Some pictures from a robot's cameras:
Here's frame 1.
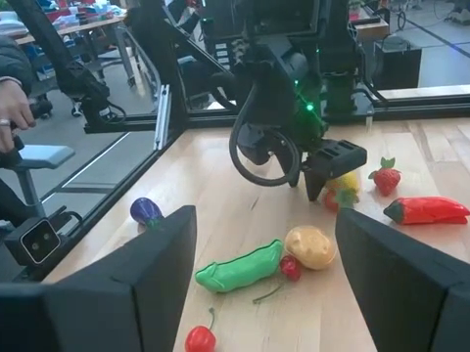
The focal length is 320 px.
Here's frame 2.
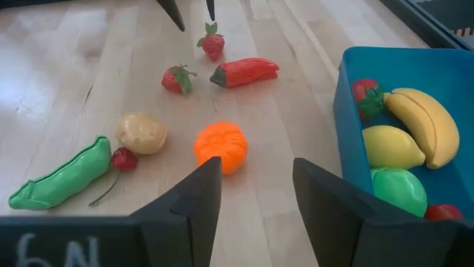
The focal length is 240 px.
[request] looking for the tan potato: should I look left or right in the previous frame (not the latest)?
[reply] right
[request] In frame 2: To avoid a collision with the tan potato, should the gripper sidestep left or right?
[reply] right
